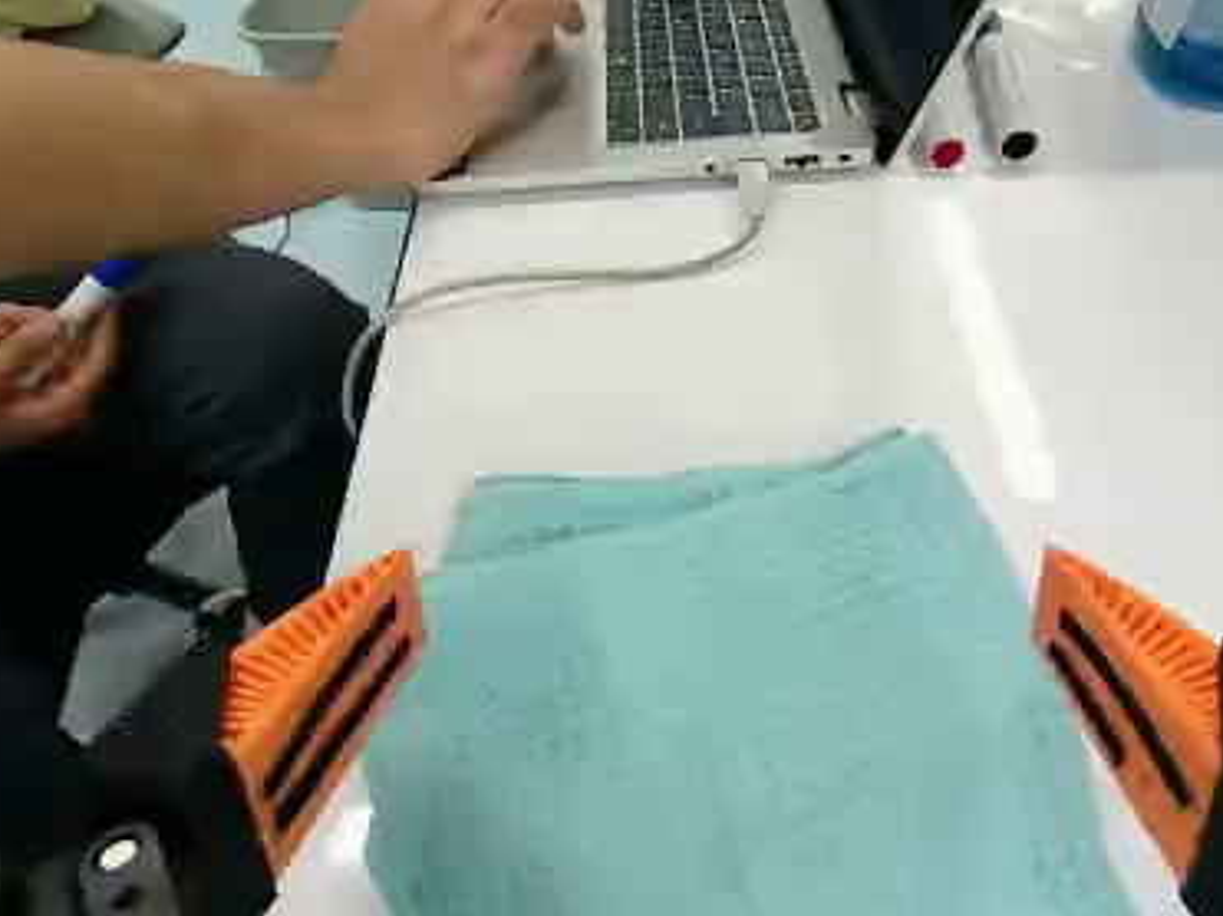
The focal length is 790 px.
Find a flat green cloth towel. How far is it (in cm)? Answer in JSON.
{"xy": [736, 841], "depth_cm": 19.4}
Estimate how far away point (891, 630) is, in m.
0.229
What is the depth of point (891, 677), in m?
0.221
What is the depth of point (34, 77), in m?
0.273
